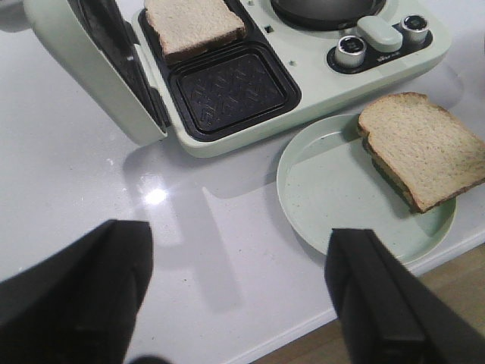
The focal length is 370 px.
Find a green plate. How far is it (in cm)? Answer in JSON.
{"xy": [330, 186], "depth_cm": 41.6}
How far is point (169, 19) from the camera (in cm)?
47.9
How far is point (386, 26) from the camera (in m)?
0.409
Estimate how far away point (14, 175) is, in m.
0.460
